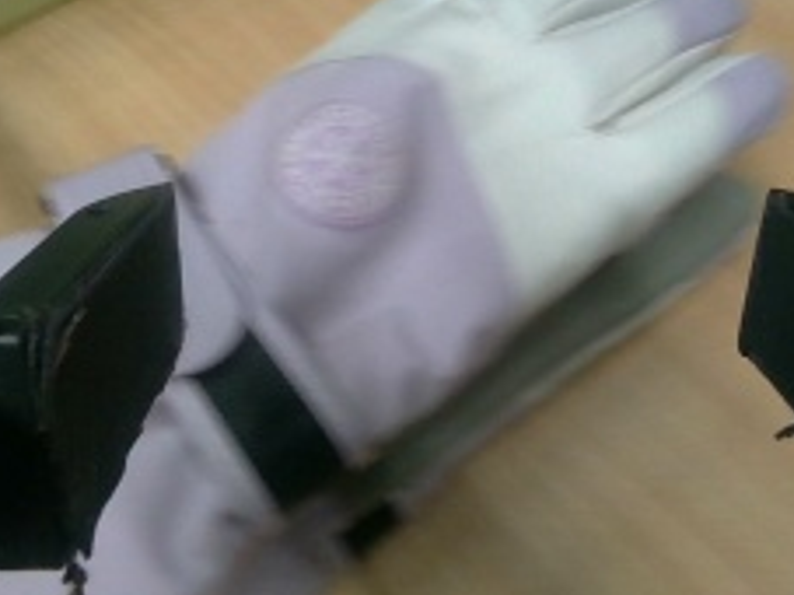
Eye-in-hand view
If a cloth is pulled across the picture starting from the left edge, which gets covered first: the round embossed lilac badge or the glove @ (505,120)? -> the round embossed lilac badge
Suppose the glove gets packed so it sits right over the round embossed lilac badge. In the photo, does the glove move right or left? -> left
